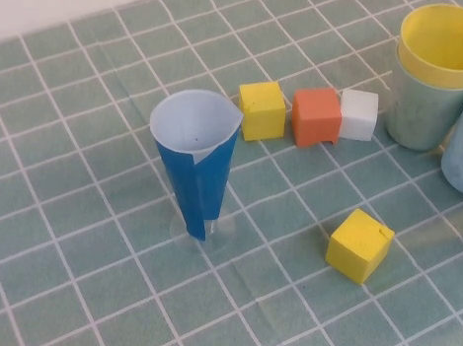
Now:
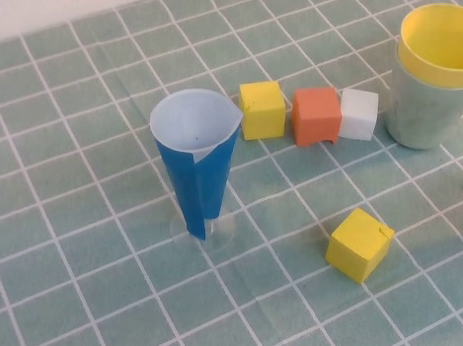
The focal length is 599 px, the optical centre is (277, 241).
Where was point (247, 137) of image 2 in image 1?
[247, 138]
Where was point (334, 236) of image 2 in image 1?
[334, 237]
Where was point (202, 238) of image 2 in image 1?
[202, 239]
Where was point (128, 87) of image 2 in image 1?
[128, 87]
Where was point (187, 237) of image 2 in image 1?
[186, 238]
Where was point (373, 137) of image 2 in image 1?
[373, 138]
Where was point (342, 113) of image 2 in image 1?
[342, 114]
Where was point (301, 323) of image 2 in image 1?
[301, 325]
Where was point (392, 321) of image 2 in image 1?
[392, 322]
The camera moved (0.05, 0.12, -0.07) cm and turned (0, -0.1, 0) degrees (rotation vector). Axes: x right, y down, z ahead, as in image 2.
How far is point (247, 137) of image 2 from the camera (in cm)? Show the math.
Same point in image 1: (247, 138)
Lens distortion: small
Corrected for the turn = (247, 138) rotated by (0, 0.1, 0) degrees = (248, 138)
Parallax in x = 248 - 247 = 1 px, too small to triangulate
Depth by eye: about 53.2 cm
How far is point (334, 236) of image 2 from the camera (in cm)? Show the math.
Same point in image 1: (334, 237)
Lens distortion: small
Corrected for the turn = (334, 237) rotated by (0, 0.1, 0) degrees = (335, 237)
Parallax in x = 335 - 334 = 1 px, too small to triangulate
Depth by eye: about 44.6 cm
